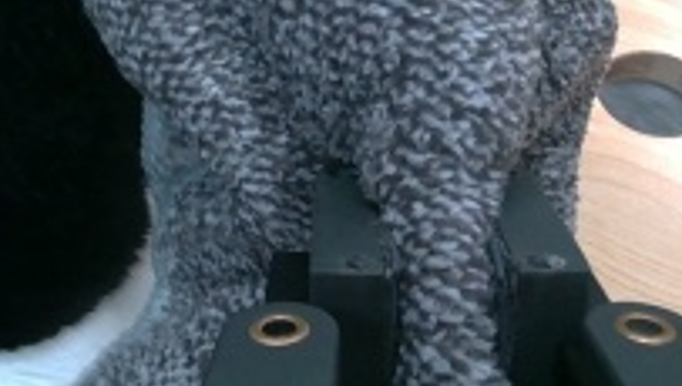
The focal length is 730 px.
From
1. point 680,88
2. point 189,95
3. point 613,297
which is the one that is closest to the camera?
point 189,95

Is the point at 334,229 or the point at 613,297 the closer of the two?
the point at 334,229

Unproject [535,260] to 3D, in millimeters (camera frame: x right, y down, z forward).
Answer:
(21, 7, 78)

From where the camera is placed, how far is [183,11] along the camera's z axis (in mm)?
96

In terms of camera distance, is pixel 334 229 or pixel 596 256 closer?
pixel 334 229

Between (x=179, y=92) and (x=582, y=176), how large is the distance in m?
0.222

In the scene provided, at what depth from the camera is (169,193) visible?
4.34 inches

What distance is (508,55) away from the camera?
0.087 m

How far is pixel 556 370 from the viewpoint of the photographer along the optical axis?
0.077 meters

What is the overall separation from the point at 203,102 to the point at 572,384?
0.057 m

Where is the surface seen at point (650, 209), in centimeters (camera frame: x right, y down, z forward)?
(11.7, 0.6, 27.5)

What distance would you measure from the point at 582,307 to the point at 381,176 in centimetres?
2.7

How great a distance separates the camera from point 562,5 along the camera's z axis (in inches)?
4.20

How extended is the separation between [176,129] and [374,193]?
3.1 centimetres

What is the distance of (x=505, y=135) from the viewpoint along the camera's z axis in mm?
86

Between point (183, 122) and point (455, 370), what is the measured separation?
0.157 ft

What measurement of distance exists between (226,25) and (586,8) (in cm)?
5.4

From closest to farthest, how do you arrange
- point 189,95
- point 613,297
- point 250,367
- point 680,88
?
point 250,367 < point 189,95 < point 613,297 < point 680,88

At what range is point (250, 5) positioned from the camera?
3.67 inches

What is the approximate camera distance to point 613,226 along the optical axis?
0.889 ft

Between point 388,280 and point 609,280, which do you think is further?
point 609,280

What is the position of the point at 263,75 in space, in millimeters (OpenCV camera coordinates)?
(-10, -16, 96)

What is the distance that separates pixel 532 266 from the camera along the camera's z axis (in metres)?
0.077
